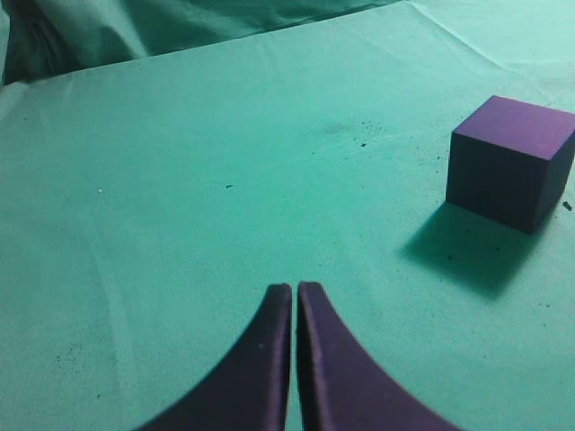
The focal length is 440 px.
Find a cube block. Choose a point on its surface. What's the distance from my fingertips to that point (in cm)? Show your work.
Where the fingertips would meet: pixel (295, 317), depth ≈ 12.0 cm
Cube block: pixel (508, 162), depth ≈ 27.0 cm
Ahead = object depth − fingertip depth = 27.0 − 12.0 = 15.0 cm
Right of the fingertips ≈ 13.2 cm
Down from the fingertips ≈ -5.5 cm
Distance = √(ahead² + right² + down²) = √(15.0² + 13.2² + (-5.5)²) = 20.7 cm
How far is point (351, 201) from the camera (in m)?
0.343
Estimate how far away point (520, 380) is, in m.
0.221
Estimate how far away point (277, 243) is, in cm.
32.2
